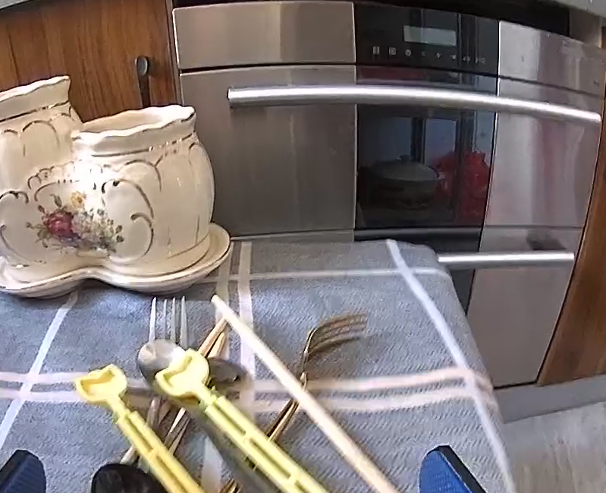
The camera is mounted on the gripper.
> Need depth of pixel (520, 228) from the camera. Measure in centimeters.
64.1cm
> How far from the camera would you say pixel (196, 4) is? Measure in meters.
0.464m
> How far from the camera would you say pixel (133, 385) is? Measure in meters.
0.227m
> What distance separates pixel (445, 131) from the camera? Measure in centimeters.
56.5cm
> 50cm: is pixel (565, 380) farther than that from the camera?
yes
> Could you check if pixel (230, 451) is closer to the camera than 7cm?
no
